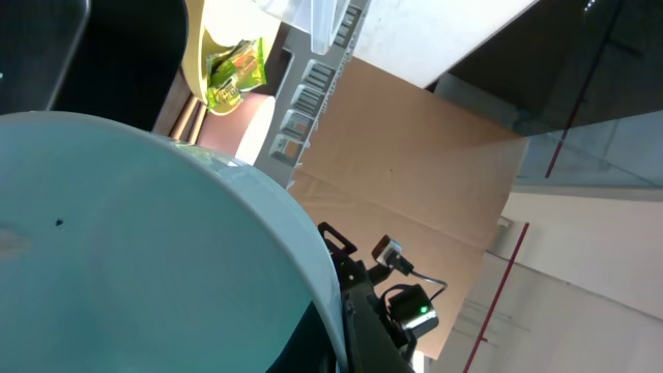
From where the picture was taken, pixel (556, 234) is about 211.2cm away.
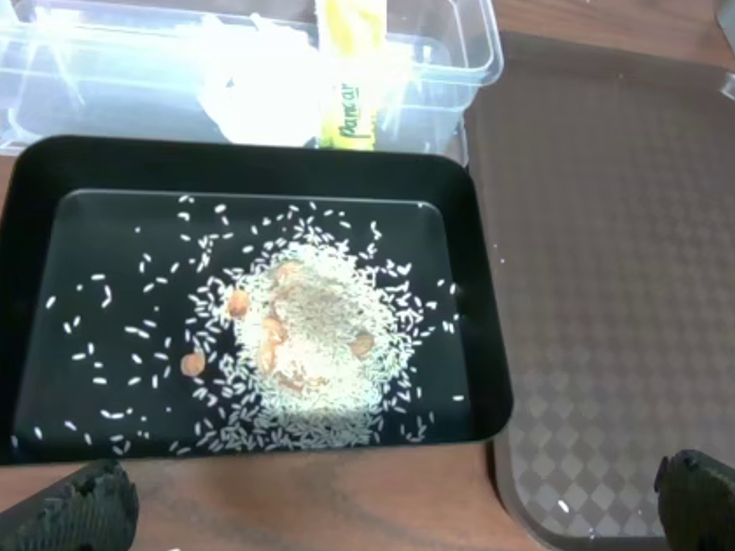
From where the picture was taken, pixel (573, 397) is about 35.2cm away.
